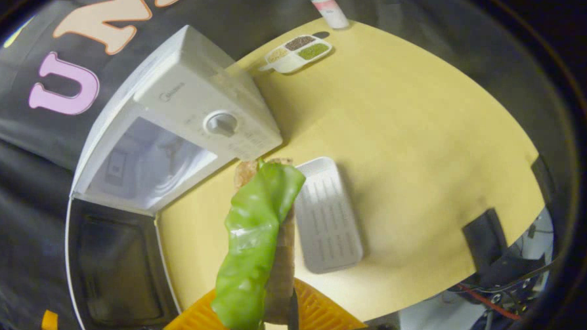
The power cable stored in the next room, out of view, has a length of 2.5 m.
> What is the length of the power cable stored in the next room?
The power cable stored in the next room is 2.5 m long.
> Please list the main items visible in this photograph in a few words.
Microwave, trays, green leafy item, table, letters
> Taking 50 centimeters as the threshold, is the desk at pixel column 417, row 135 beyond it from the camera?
no
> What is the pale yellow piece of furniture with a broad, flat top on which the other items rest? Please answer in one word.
Table
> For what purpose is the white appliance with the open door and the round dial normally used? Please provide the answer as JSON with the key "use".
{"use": "heating food"}
